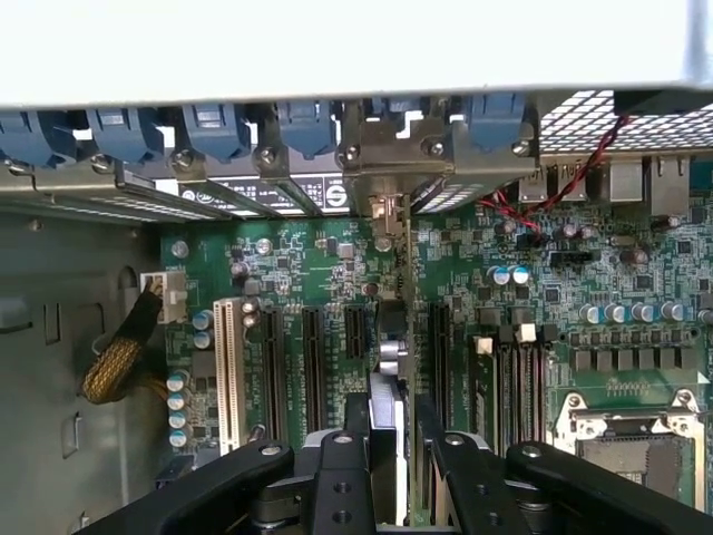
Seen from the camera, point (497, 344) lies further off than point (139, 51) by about 14.0 cm.
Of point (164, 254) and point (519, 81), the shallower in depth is point (519, 81).
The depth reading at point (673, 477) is 21.8 cm.
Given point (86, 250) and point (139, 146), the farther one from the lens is point (86, 250).
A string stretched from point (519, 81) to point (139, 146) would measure 7.8 cm.
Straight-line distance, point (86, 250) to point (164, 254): 4.7 cm.
